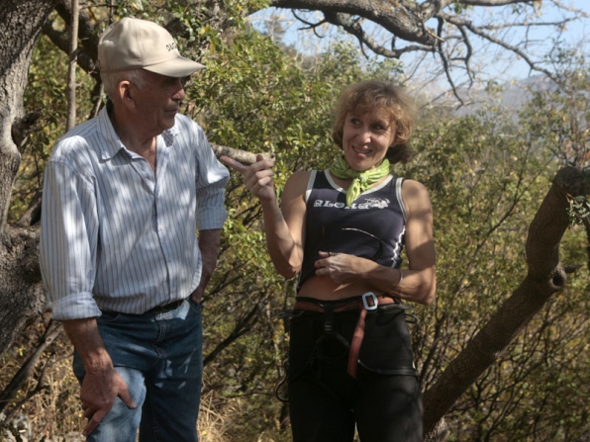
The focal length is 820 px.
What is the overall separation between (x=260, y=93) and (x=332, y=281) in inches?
168

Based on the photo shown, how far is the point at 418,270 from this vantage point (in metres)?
3.00

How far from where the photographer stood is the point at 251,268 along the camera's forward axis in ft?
23.9

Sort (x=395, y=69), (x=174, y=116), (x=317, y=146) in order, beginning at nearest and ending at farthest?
(x=174, y=116) < (x=317, y=146) < (x=395, y=69)

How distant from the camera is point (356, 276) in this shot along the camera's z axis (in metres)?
2.82

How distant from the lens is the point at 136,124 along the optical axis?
257 centimetres

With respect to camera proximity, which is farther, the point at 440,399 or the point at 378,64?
the point at 378,64

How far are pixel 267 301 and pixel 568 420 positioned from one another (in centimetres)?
351

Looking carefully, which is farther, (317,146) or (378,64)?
(378,64)

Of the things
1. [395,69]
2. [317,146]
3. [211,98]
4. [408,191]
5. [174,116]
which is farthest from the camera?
[395,69]

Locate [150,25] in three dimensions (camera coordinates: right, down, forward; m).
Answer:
(-0.45, -0.61, 2.58)

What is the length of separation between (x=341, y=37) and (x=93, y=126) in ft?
29.5

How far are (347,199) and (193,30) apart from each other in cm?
234

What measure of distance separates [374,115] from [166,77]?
0.87 metres

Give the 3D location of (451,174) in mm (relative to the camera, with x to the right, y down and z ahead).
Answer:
(1721, -510, 8998)

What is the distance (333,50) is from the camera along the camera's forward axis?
32.5ft

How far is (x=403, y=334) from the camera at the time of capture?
2.87 meters

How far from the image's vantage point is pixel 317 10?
25.4ft

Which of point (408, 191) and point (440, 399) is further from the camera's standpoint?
point (440, 399)

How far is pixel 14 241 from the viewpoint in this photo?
13.9ft

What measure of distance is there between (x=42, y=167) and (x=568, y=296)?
561 centimetres

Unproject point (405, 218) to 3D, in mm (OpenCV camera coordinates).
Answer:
(402, -11, 2990)

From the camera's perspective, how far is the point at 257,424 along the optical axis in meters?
7.85
